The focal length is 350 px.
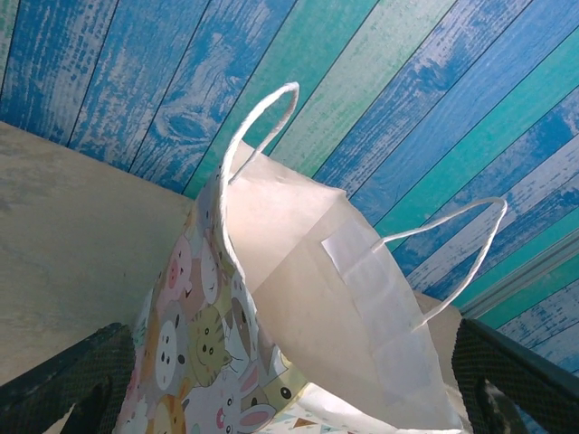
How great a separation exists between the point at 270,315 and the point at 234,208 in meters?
0.130

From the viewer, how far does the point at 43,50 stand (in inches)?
18.20

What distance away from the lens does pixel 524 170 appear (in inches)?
27.75

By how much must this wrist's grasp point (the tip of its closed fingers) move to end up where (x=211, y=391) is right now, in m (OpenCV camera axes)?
(-0.047, 0.067, 0.108)

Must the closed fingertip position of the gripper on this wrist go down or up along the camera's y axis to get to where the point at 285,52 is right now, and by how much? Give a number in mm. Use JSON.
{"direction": "up", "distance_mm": 272}

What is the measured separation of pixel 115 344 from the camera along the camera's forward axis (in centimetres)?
8.7

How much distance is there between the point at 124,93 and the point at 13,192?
0.198 metres

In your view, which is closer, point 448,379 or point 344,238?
point 344,238

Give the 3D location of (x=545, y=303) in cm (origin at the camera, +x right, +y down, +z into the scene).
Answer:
(62.2, 21.1, 85.4)

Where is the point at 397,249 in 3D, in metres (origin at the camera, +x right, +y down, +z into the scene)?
(0.244, 0.073, 0.809)

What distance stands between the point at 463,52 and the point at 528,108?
0.596ft

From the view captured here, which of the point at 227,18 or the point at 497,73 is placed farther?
the point at 497,73

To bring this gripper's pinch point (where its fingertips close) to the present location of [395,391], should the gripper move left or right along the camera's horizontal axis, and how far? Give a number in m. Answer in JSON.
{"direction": "right", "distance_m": 0.072}

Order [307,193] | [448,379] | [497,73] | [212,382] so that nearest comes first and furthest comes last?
[212,382] → [307,193] → [497,73] → [448,379]

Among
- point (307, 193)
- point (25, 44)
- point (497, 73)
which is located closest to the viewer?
point (307, 193)

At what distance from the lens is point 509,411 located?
0.079 meters

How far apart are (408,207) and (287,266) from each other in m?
0.438

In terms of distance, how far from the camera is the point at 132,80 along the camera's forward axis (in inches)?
19.85

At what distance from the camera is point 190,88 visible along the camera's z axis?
1.714 ft

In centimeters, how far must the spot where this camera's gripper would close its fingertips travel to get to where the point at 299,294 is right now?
26.8

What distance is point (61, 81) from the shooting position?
490 mm

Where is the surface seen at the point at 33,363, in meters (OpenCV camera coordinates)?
(-0.241, 0.136, 0.325)

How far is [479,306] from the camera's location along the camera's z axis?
96.3cm

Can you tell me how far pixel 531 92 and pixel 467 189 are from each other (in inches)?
8.09

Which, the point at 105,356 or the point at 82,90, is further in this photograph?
the point at 82,90

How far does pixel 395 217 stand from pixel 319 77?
0.347 m

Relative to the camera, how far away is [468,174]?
697 millimetres
